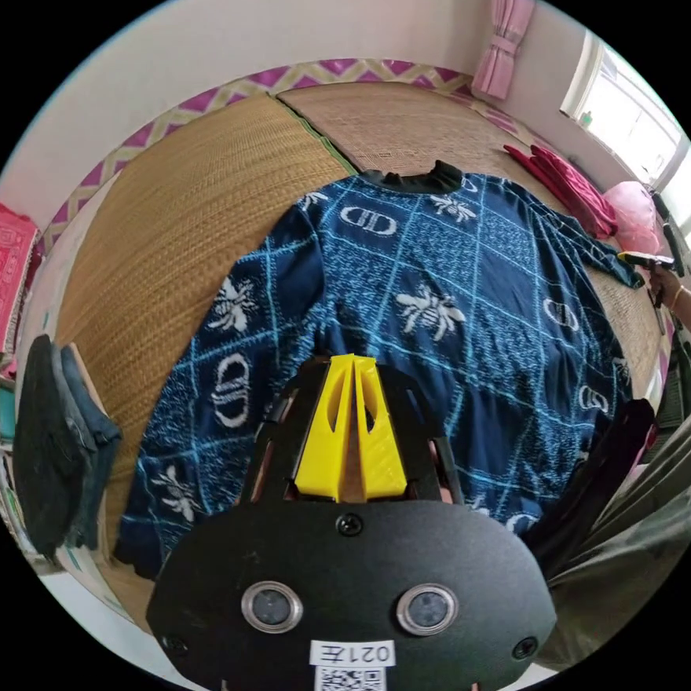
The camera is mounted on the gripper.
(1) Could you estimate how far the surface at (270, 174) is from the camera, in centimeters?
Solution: About 34.3 cm.
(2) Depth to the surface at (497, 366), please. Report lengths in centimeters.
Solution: Looks like 21.1 cm.
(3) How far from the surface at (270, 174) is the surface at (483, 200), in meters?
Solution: 0.412 m
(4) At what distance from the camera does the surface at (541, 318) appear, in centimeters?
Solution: Somewhere near 23.8 cm.
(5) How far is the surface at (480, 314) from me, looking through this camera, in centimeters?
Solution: About 23.8 cm.
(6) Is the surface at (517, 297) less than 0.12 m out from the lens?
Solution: no
